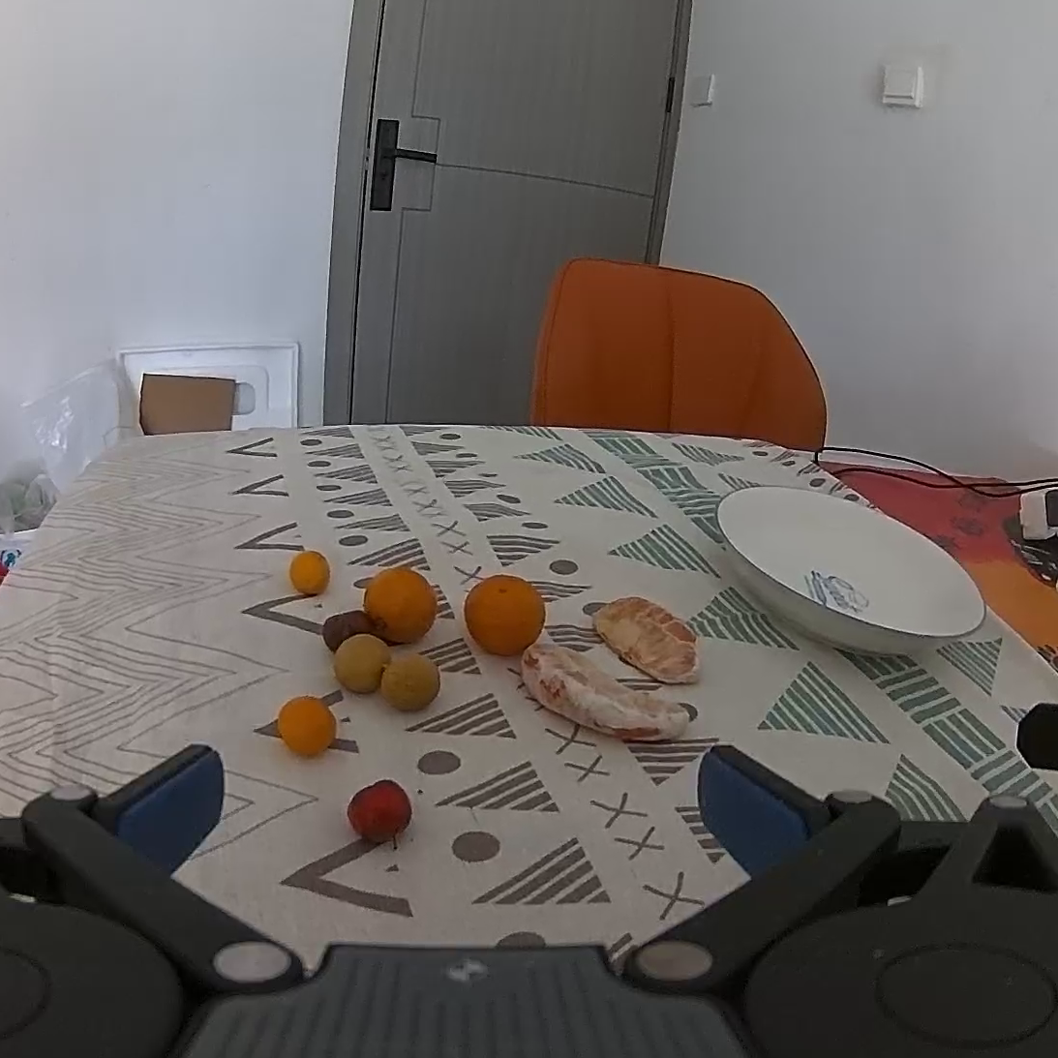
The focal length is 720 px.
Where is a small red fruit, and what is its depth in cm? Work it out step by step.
Pixel: (382, 810)
Edge pixels: (362, 788), (398, 834)
Span in pixels = sqrt((398 - 362)**2 + (834 - 788)**2) = 58 px
Real span ~ 2.2 cm
Distance from the camera = focal length * real span / span in pixels = 720 * 2.2 / 58 = 27.3 cm
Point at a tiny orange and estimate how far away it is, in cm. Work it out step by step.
Pixel: (307, 727)
Edge pixels: (284, 703), (327, 746)
Span in pixels = sqrt((327 - 284)**2 + (746 - 703)**2) = 61 px
Real span ~ 2.6 cm
Distance from the camera = focal length * real span / span in pixels = 720 * 2.6 / 61 = 30.7 cm
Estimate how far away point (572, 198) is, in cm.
170.0
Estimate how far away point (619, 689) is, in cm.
33.8
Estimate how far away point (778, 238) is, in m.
1.350
